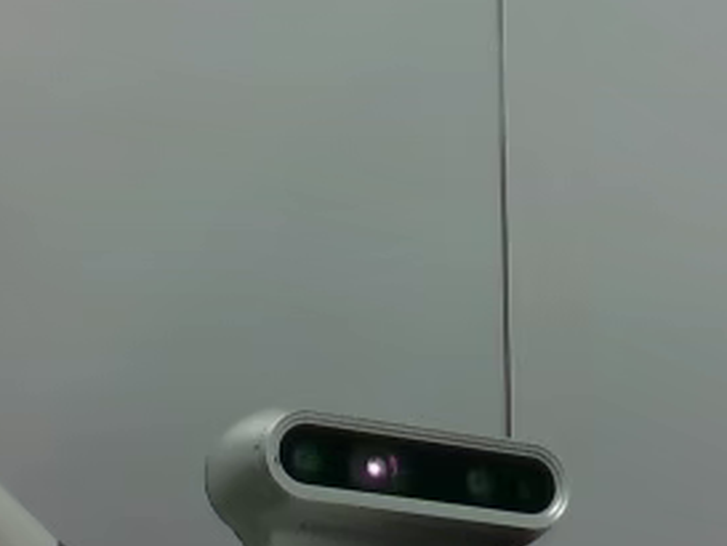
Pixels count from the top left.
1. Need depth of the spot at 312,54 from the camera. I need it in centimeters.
79.9 cm
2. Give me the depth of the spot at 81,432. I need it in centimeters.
76.8 cm
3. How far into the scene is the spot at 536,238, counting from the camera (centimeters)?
81.3 cm
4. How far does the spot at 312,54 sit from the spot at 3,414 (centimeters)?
22.8 cm
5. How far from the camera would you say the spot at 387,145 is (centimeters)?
80.3 cm
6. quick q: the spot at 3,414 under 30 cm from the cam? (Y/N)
N
